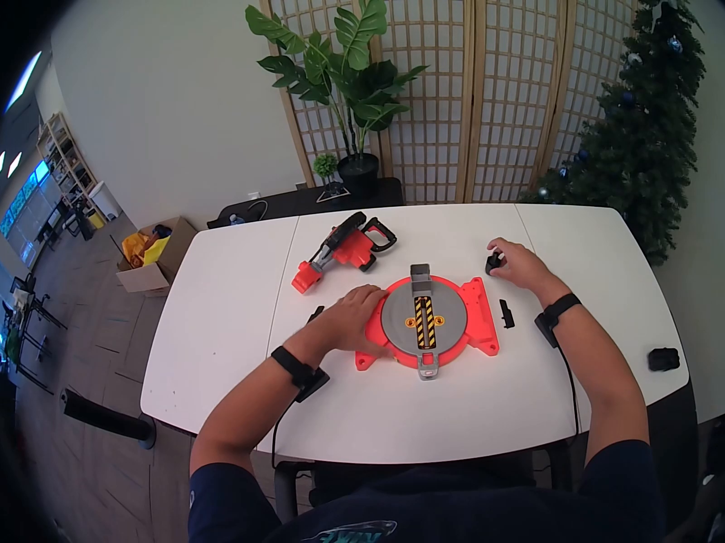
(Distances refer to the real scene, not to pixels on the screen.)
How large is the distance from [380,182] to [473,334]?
933 millimetres

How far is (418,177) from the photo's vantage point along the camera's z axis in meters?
1.30

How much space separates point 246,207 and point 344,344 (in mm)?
1224

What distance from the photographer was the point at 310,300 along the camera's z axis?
58.3 centimetres

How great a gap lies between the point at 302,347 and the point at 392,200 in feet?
3.24

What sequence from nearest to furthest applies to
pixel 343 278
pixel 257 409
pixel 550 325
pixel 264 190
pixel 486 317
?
1. pixel 257 409
2. pixel 550 325
3. pixel 486 317
4. pixel 343 278
5. pixel 264 190

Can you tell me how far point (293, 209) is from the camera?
125.9 cm

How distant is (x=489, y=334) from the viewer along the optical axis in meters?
0.43

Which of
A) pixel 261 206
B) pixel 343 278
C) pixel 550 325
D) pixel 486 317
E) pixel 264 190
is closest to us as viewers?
pixel 550 325

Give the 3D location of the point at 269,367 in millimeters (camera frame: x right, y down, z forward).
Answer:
(-136, 135, 365)

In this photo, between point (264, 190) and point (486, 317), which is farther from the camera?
point (264, 190)

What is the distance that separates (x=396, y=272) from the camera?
58.9cm

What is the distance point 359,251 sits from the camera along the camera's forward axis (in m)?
0.58

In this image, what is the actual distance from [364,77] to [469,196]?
813 mm

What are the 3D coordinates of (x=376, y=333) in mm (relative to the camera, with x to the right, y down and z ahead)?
(24, 109, 479)

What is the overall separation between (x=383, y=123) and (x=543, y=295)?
0.97 m

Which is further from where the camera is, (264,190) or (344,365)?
(264,190)

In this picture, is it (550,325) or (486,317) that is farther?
(486,317)

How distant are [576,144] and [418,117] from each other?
32.20 inches

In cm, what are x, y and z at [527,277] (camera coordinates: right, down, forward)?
(28.3, 1.0, 41.8)

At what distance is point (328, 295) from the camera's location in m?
0.59

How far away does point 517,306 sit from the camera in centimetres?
48.8

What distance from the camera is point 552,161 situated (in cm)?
109.3
